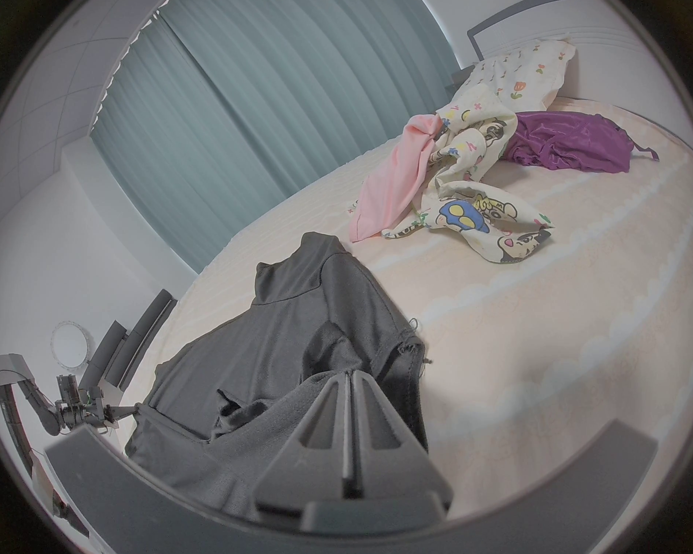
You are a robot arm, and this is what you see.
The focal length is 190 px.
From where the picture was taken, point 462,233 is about 14.3 cm away.
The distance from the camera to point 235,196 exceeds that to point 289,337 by 133.9 cm.
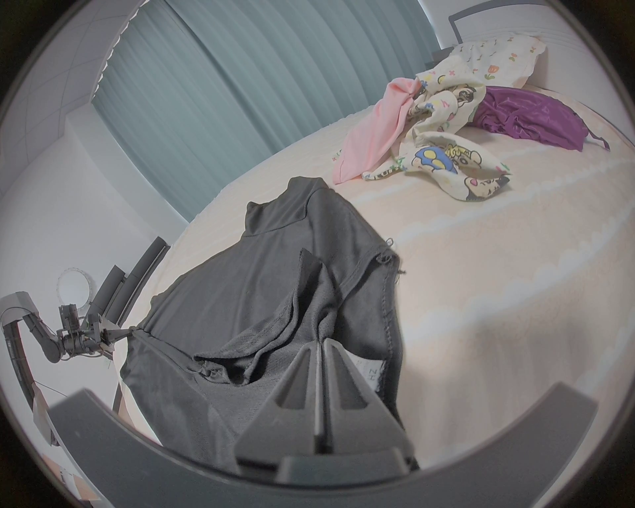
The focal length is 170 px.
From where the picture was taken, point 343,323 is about 11.3 cm away.
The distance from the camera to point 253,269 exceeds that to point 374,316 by 9.5 cm.
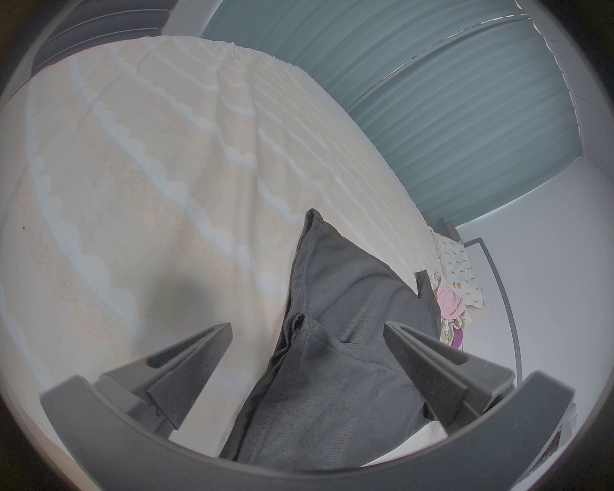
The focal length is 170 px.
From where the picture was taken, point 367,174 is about 47.2 cm away.
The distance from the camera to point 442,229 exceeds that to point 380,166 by 76.2 cm.
